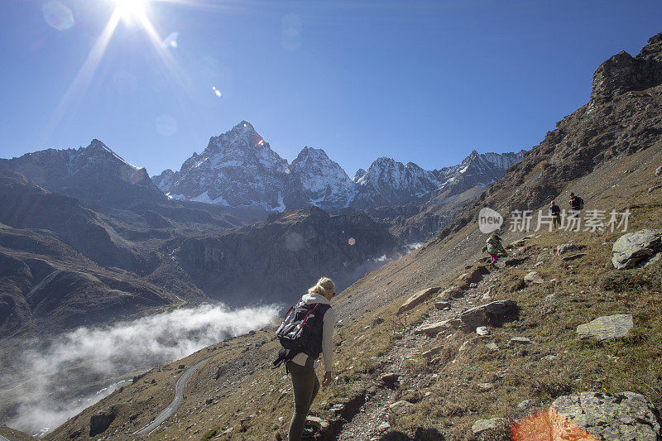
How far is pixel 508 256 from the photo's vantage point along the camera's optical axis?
904 inches

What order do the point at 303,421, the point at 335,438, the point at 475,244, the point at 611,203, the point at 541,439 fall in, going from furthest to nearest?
the point at 475,244 → the point at 611,203 → the point at 335,438 → the point at 303,421 → the point at 541,439

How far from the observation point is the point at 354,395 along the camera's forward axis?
10336mm

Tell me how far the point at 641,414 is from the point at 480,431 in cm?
281

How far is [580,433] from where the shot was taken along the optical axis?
5.10m

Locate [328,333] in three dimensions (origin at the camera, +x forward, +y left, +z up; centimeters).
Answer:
(723, 5, -281)

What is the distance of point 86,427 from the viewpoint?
6412cm

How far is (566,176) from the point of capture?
5931 cm

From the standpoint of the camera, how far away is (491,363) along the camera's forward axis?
907 cm

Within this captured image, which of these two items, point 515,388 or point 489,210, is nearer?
point 515,388

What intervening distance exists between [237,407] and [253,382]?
32.1 ft

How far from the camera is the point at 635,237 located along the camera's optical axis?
12.2 metres

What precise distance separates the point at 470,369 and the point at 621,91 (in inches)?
3555

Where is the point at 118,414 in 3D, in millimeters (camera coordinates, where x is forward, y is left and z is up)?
(63938, 46539, -42456)

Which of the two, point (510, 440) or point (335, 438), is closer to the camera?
point (510, 440)

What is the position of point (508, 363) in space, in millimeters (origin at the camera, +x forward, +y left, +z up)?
(8820, -5369, -4330)

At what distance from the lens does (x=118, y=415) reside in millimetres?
63312

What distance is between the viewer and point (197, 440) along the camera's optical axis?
14.8 meters

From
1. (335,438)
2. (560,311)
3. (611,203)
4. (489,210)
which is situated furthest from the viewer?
(489,210)

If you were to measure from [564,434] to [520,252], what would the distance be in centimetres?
1967

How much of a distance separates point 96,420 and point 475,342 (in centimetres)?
8510

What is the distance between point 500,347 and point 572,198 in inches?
880
